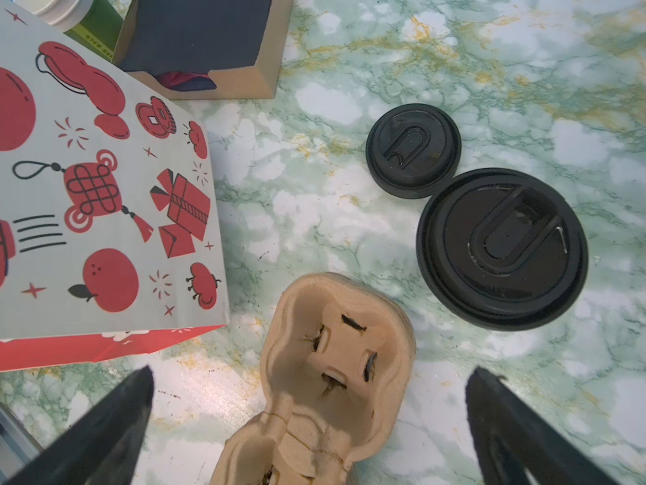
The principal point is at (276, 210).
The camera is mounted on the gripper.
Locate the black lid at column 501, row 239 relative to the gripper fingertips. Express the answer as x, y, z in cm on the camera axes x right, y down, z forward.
(11.0, -3.3, 8.2)
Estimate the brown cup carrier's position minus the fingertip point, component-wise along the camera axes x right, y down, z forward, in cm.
(3.4, 5.8, 17.4)
